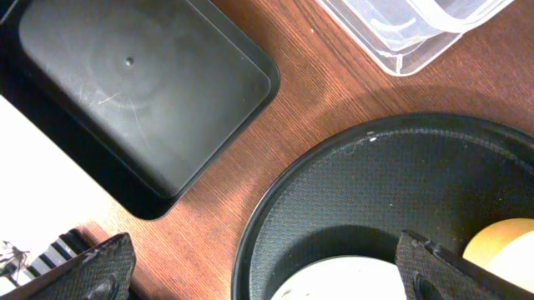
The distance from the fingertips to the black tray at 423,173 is 22.8 cm.
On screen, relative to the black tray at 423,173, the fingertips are lower.
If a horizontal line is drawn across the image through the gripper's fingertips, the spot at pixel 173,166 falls above it.
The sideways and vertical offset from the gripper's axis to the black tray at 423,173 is 15.3 cm right and 6.4 cm down.
